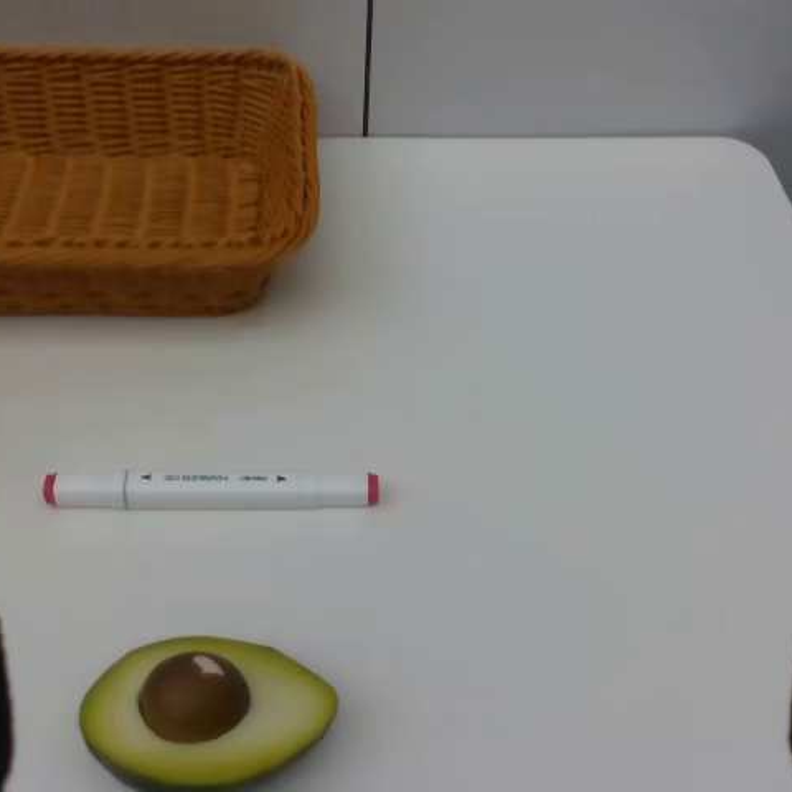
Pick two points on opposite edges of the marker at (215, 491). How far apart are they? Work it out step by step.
Physical size ~ 15.3 cm
Opposite edges: (43, 490), (380, 492)
Apparent size = sqrt((380 - 43)**2 + (492 - 490)**2) = 337 px
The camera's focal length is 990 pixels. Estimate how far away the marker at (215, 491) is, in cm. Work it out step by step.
Distance from the camera = focal length * physical size / apparent size = 990 * 15.3 / 337 = 44.9 cm
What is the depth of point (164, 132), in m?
0.624
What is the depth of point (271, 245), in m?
0.491
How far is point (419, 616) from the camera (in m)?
0.425
